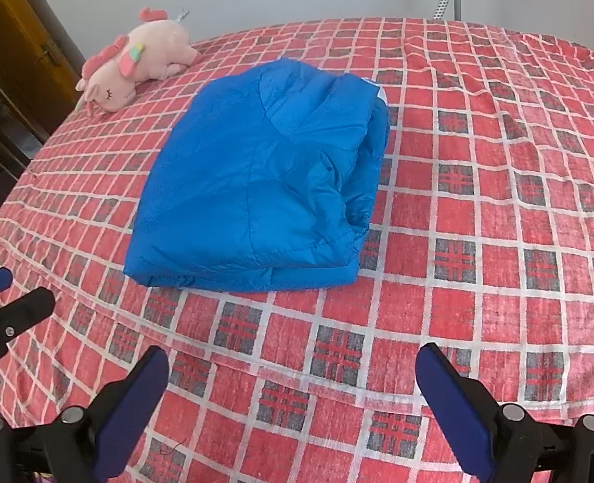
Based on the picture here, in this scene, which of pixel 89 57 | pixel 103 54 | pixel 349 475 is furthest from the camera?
pixel 89 57

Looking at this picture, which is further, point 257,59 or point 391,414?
point 257,59

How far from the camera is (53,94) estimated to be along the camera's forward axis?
4.723 ft

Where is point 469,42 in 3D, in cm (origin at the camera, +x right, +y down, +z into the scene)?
(33.5, -39.1, 46.6)

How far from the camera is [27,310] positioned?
124mm

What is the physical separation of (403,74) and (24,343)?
721 millimetres

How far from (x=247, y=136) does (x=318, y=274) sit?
13.6 cm

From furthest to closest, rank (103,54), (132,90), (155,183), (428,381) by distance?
(132,90), (103,54), (155,183), (428,381)

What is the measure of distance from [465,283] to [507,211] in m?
0.099

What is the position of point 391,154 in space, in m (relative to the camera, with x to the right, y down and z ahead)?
(0.110, -0.102, 0.352)

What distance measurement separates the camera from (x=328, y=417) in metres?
0.228

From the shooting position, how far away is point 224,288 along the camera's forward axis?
0.295m

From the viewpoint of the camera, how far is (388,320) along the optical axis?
259 millimetres

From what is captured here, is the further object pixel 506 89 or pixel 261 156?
pixel 506 89

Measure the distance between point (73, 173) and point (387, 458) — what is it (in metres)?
0.701

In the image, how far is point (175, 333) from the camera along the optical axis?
29.4 cm

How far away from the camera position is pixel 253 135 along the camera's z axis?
0.886 ft

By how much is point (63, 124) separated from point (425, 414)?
1.104 m

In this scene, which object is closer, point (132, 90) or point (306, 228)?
point (306, 228)

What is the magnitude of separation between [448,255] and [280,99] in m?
0.217

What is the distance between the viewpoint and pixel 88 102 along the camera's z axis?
1.856 ft

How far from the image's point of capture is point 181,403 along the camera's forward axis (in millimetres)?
256

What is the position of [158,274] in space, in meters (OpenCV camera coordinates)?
(-0.127, 0.029, 0.273)
